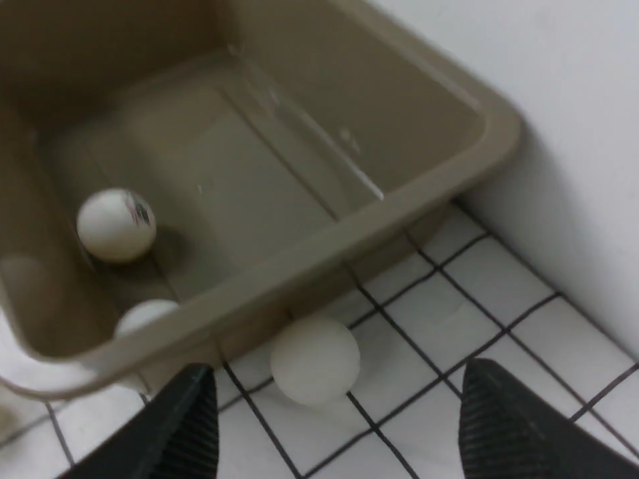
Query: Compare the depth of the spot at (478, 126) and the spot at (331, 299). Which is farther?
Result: The spot at (331, 299).
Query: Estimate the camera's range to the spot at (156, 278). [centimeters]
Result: 33.5 centimeters.
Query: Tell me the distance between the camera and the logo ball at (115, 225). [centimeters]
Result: 31.6 centimeters.
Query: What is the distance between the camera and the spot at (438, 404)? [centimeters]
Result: 27.7 centimeters.
